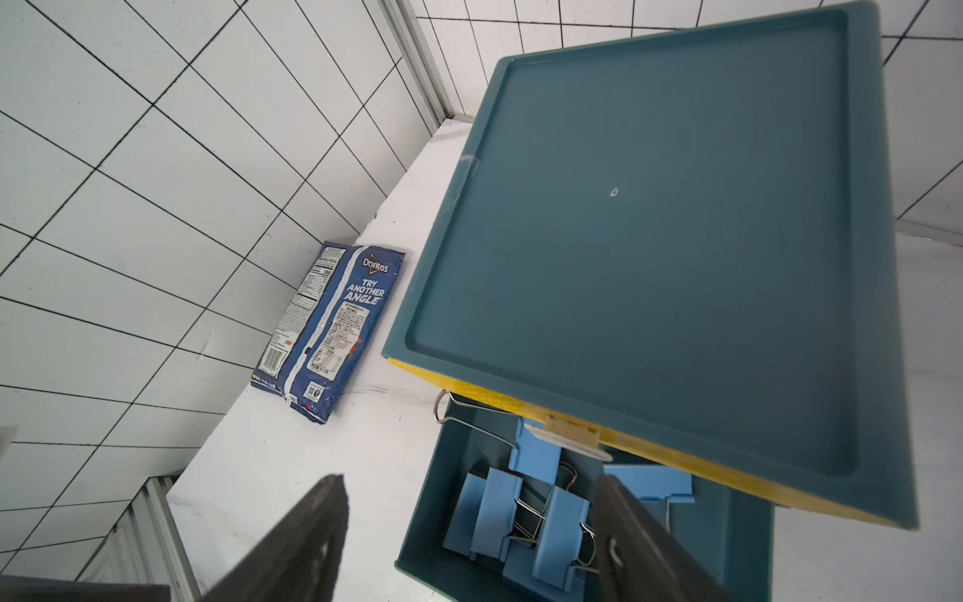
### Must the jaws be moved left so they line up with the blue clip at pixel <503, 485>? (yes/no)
no

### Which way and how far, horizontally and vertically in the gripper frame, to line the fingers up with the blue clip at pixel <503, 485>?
2.3 centimeters to the right, 13.2 centimeters down

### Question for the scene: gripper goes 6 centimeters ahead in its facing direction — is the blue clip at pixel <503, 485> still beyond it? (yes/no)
yes

